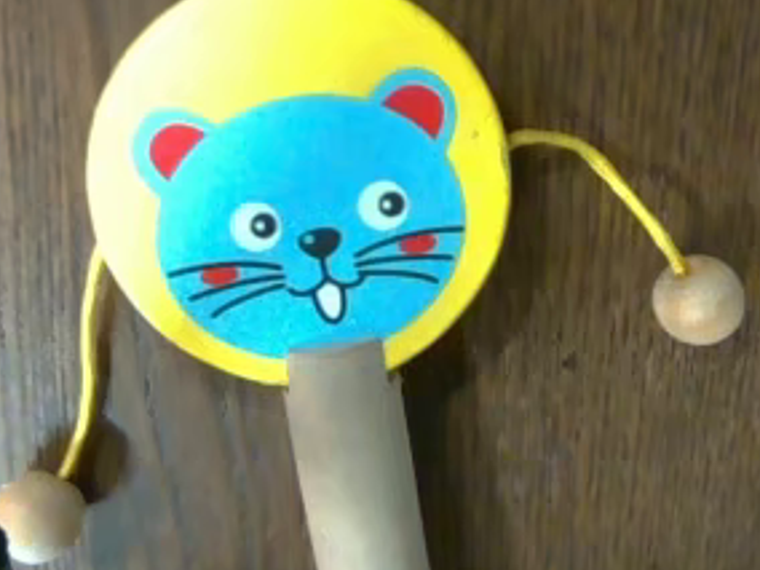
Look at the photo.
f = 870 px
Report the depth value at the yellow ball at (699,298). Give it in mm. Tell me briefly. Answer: Around 113 mm.
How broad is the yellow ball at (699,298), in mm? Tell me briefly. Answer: 12 mm, roughly.
